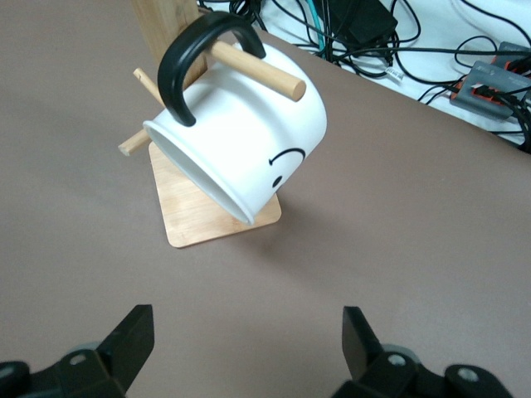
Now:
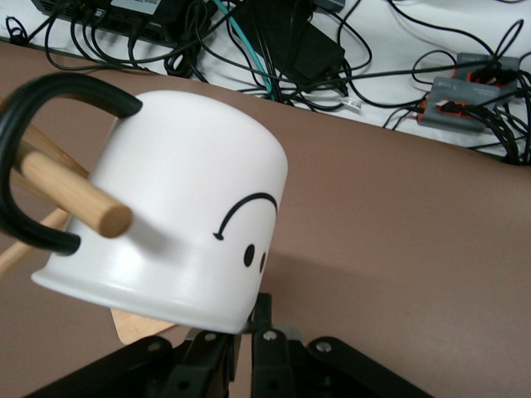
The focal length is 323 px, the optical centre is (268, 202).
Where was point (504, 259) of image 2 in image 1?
[499, 232]
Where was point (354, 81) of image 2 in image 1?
[400, 53]
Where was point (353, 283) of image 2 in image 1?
[369, 229]
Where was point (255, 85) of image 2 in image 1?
[307, 42]
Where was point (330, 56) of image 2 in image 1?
[383, 26]
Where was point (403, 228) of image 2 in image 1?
[420, 191]
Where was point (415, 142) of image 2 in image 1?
[444, 118]
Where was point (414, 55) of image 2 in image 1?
[460, 38]
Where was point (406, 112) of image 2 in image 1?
[442, 90]
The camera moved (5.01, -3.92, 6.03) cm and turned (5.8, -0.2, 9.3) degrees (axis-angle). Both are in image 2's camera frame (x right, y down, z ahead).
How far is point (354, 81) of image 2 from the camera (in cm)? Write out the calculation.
In image 1: (400, 53)
Lens distortion: small
Corrected for the turn = (400, 53) rotated by (-5.8, 0.2, -9.3) degrees = (373, 72)
Disparity in x = 373 - 354 = 19 px
Pixels from centre = 373 - 268 = 105 px
Depth = (focal length * move right - pixels from centre * move ahead) / disparity = (323 * 5.01 - 105 * 6.03) / 19 = (1618.23 - 633.15) / 19 = 985.08 / 19 = 51.8 cm
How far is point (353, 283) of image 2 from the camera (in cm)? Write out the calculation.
In image 1: (369, 229)
Lens distortion: small
Corrected for the turn = (369, 229) rotated by (-5.8, 0.2, -9.3) degrees = (377, 245)
Disparity in y = 245 - 283 = -38 px
Pixels from centre = 245 - 202 = 43 px
Depth = (focal length * move down - pixels from centre * move ahead) / disparity = (323 * (-3.92) - 43 * 6.03) / (-38) = (-1266.16 - 259.29) / (-38) = -1525.45 / (-38) = 40.1 cm
